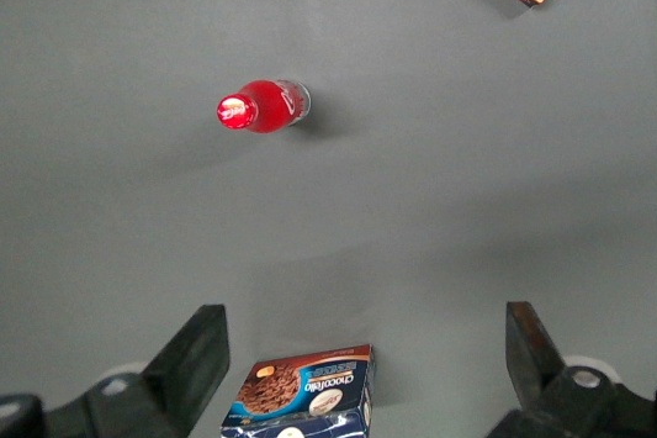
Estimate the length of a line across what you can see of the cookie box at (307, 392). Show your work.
True size ≈ 14.7 cm
Endpoints: (238, 392), (371, 392)
Size in pixels = 371 - 238 = 133 px
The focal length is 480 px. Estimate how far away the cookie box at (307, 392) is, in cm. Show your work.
Depth = focal length · true size / size in pixels = 480 · 14.7 / 133 = 53.1 cm
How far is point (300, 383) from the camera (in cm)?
52.1
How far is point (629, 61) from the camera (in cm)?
51.2
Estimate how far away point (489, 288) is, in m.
0.55
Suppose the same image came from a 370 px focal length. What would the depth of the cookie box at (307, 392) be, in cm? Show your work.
Depth = focal length · true size / size in pixels = 370 · 14.7 / 133 = 40.9 cm
